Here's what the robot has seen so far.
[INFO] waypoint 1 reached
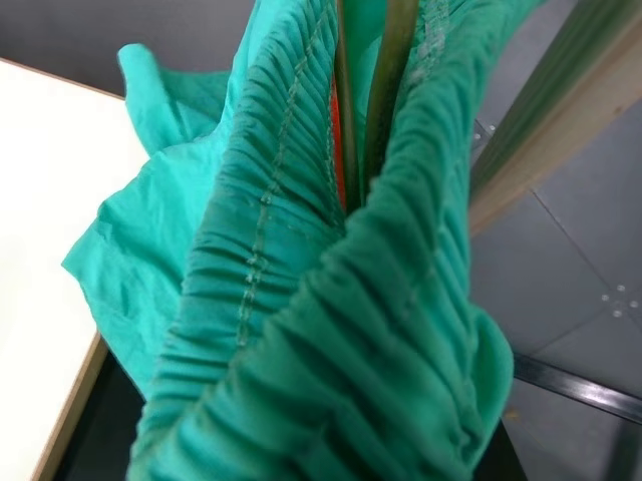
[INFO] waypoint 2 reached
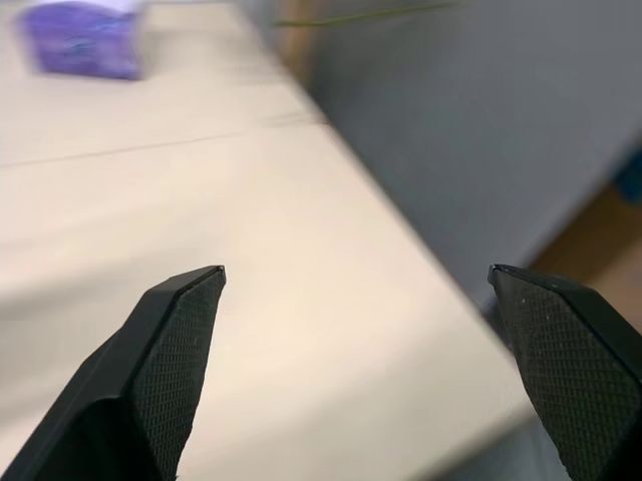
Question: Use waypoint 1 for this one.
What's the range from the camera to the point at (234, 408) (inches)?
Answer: 2.5 in.

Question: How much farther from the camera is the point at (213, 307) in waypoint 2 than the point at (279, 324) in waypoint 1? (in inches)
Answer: 1.3 in.

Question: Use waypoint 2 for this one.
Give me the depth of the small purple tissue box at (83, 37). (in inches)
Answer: 18.3 in.

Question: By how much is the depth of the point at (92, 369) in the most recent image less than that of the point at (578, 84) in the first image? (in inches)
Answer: 1.1 in.

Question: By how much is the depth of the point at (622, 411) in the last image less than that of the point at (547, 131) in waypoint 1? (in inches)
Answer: 1.8 in.

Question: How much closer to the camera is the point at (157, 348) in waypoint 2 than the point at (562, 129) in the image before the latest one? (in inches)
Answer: 1.7 in.

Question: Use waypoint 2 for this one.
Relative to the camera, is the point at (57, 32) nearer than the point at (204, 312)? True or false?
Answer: False.

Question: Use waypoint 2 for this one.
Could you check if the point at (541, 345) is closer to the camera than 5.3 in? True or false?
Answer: True.

